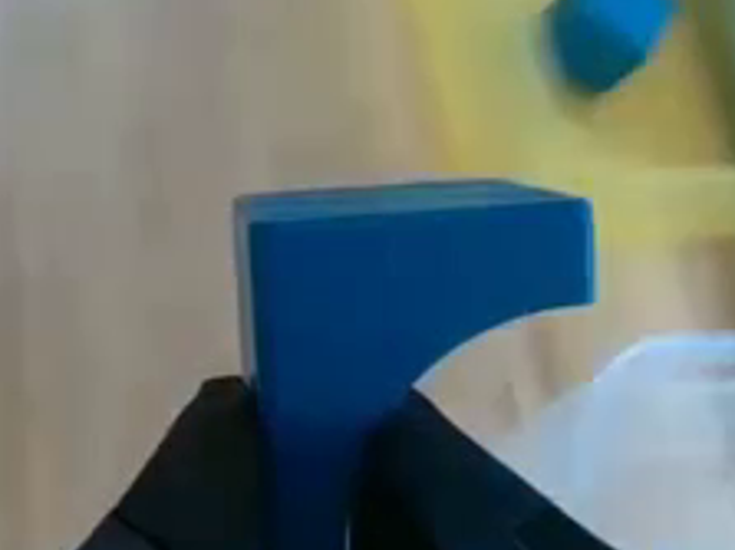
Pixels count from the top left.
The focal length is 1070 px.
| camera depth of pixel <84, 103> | 11.9 inches |
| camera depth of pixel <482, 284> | 3.7 inches |
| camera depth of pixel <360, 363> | 3.7 inches |
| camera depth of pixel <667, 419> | 13.7 inches |
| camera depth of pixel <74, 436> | 10.6 inches |
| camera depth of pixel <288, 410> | 3.6 inches |
